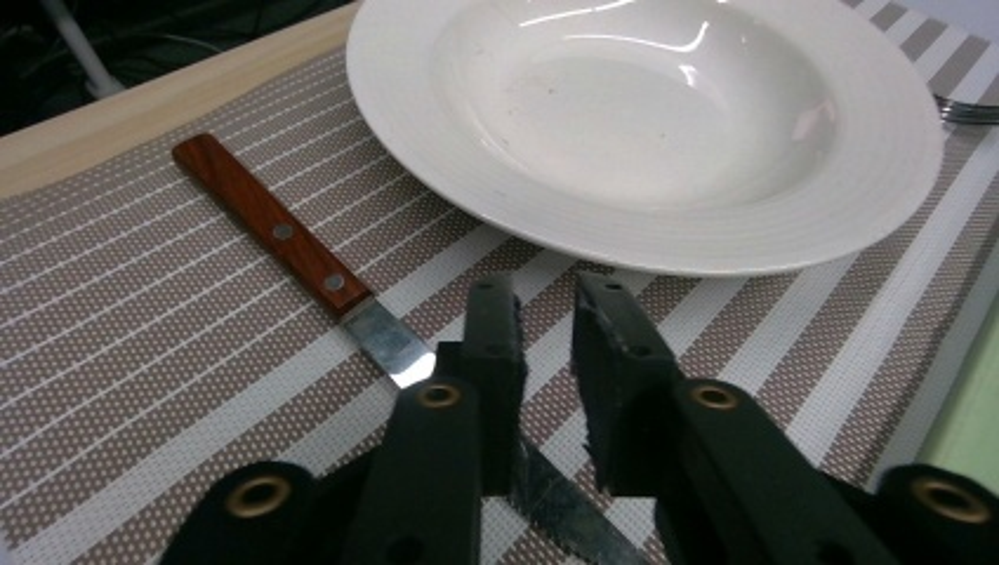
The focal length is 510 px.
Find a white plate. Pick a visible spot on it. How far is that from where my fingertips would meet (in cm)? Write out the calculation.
Where the fingertips would meet: at (543, 316), depth ≈ 11.4 cm
White plate: at (682, 135), depth ≈ 20.5 cm
Ahead = object depth - fingertip depth = 20.5 - 11.4 = 9.1 cm
Right of the fingertips ≈ 6.4 cm
Down from the fingertips ≈ -6.7 cm
Straight-line distance = √(ahead² + right² + down²) = √(9.1² + 6.4² + (-6.7)²) = 13.0 cm
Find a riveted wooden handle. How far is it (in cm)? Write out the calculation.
Location: (203, 156)
Edges: (256, 236), (285, 208)
Size in pixels = √((285 - 256)² + (236 - 208)²) = 40 px
True size ≈ 1.3 cm
Depth = focal length × true size / size in pixels = 510 × 1.3 / 40 = 16.6 cm
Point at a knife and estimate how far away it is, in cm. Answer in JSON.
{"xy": [545, 500], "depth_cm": 13.0}
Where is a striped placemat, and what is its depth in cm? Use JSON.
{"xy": [184, 373], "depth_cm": 14.3}
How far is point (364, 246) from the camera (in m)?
0.172
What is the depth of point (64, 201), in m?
0.183
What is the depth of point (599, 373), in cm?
8.6
